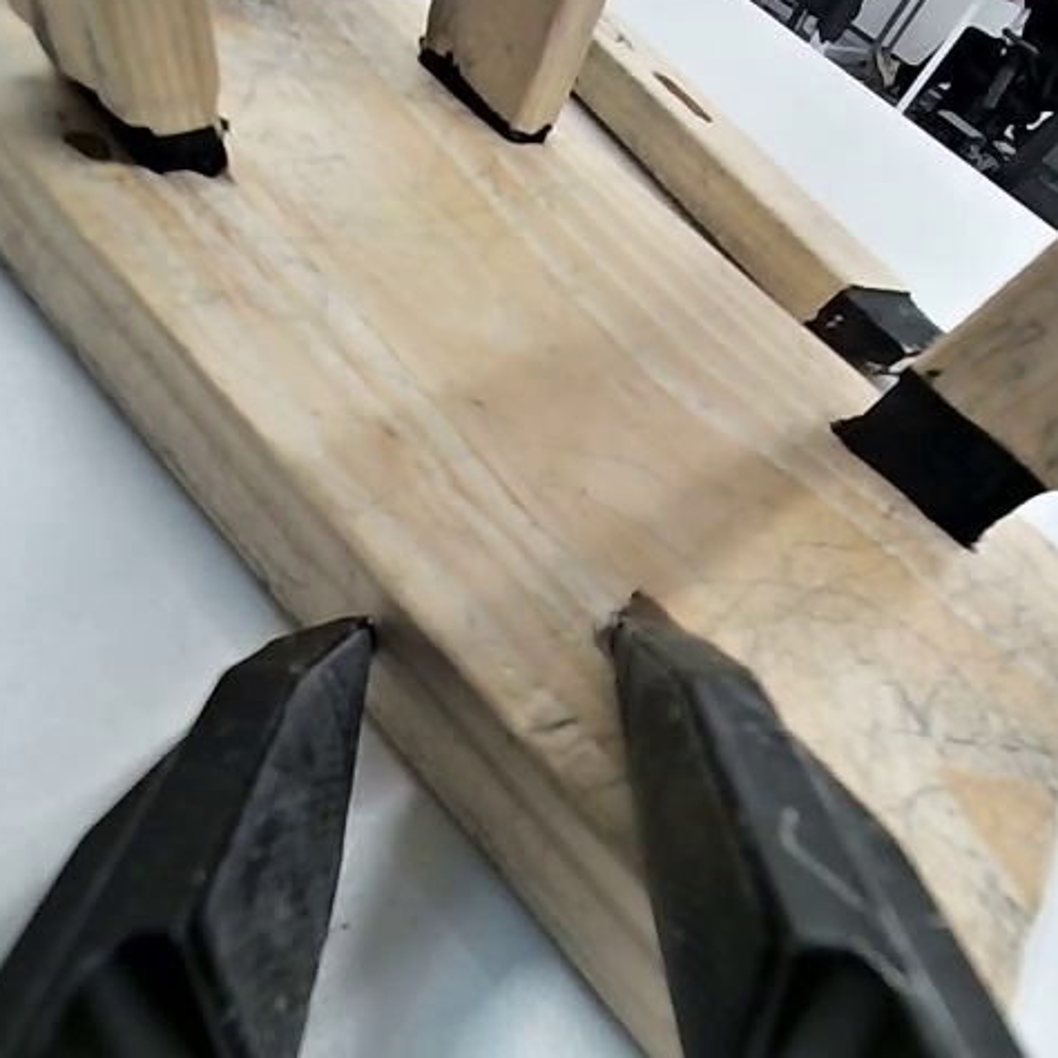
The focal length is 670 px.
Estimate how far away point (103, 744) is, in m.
0.099
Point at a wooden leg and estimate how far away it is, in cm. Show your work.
Location: (505, 47)
Edge pixels: (425, 64), (581, 64)
Apparent span = 581 - 425 = 156 px
Actual span: about 4.4 cm
Depth = focal length * actual span / apparent span = 670 * 4.4 / 156 = 18.9 cm
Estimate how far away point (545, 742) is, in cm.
8.6
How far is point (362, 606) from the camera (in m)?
0.095
